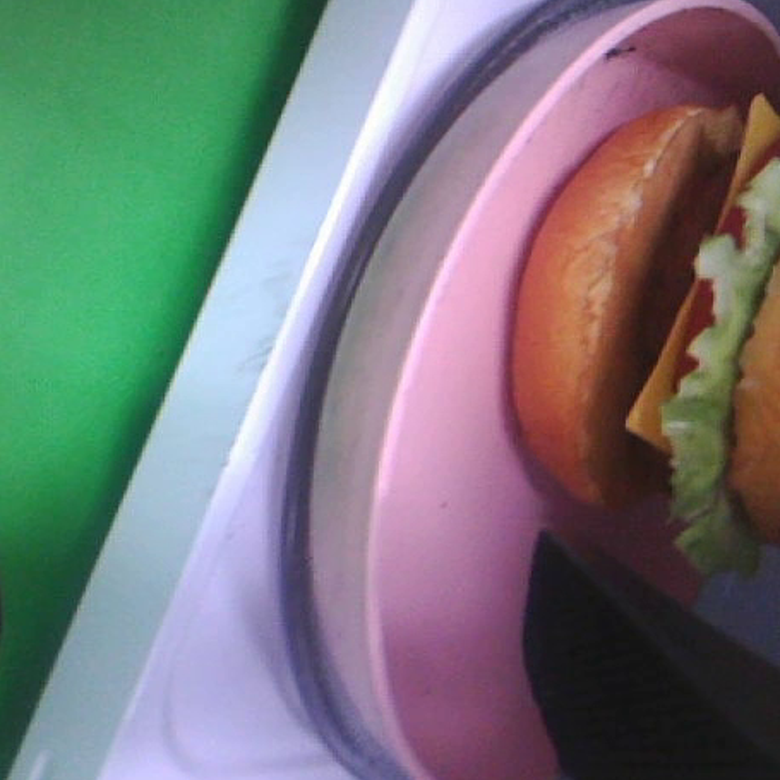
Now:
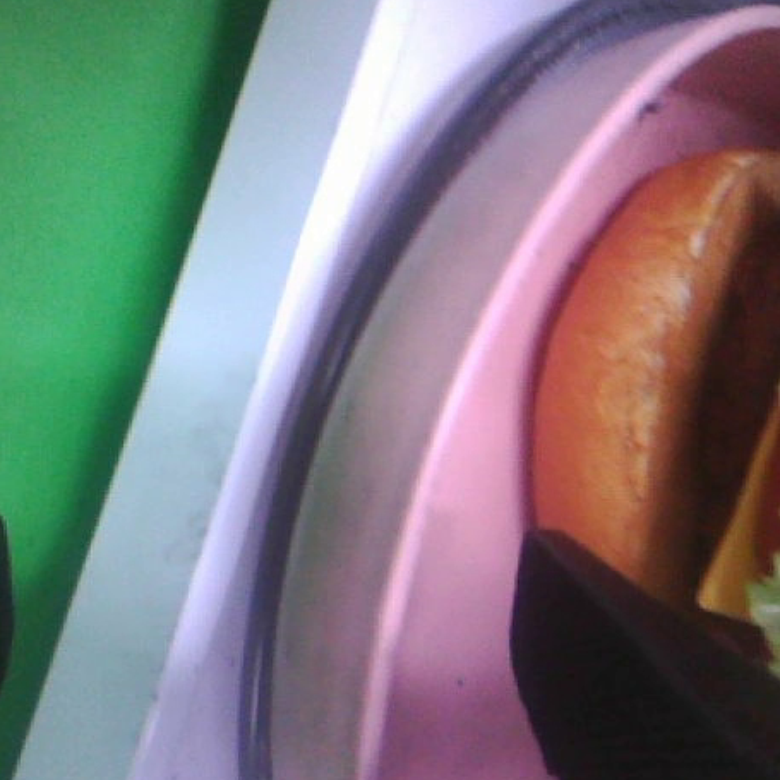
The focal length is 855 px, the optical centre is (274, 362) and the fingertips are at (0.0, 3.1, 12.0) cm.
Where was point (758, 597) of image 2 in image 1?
[668, 417]
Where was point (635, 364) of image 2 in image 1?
[594, 251]
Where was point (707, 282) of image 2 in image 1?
[655, 196]
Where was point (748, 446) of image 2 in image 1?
[673, 316]
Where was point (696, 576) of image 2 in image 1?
[627, 409]
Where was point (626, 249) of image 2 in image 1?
[597, 172]
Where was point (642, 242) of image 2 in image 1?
[609, 166]
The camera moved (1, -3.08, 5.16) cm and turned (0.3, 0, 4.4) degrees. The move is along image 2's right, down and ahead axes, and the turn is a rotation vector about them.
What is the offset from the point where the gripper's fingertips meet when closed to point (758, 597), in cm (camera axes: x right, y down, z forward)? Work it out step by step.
Same point in image 1: (668, 417)
Lens distortion: small
With the camera's turn undone = (668, 417) rotated by (-0.3, 0, -4.4) degrees = (671, 391)
Disparity in y = 391 − 597 = -206 px
Pixels from centre = 391 − 362 = 29 px
Depth = (focal length × move down − pixels from centre × move ahead) ÷ disparity = (855 × (-3.08) − 29 × 5.16) ÷ (-206) = (-2633.4 − 149.64) ÷ (-206) = -2783.04 ÷ (-206) = 13.5 cm
Right of the camera = (x − centre x) × depth ÷ focal length = (758 − 274) × 13.5 ÷ 855 = 7.6 cm
Down from the camera = (y − centre y) × depth ÷ focal length = (597 − 362) × 13.5 ÷ 855 = 3.7 cm
From the fingertips = (right, down, depth) − fingertips = (7.6, 3.7, 13.5) − (0.0, 3.1, 12.0) = (7.6, 0.6, 1.5) cm
Between the fingers? no
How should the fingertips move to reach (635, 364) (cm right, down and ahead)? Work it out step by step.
Same point in image 1: (594, 251)
Lens distortion: small
With the camera's turn undone = (594, 251) rotated by (-0.3, 0, -4.4) degrees = (584, 231)
Disparity in y = 231 − 364 = -133 px
Pixels from centre = 231 − 362 = -131 px
Depth = (focal length × move down − pixels from centre × move ahead) ÷ disparity = (855 × (-3.08) − (-131) × 5.16) ÷ (-133) = (-2633.4 − (-675.96)) ÷ (-133) = -1957.44 ÷ (-133) = 14.7 cm
Right of the camera = (x − centre x) × depth ÷ focal length = (635 − 274) × 14.7 ÷ 855 = 6.2 cm
Down from the camera = (y − centre y) × depth ÷ focal length = (364 − 362) × 14.7 ÷ 855 = 0.0 cm
From the fingertips = (right, down, depth) − fingertips = (6.2, 0.0, 14.7) − (0.0, 3.1, 12.0) = (6.2, -3.1, 2.7) cm
Between the fingers? no
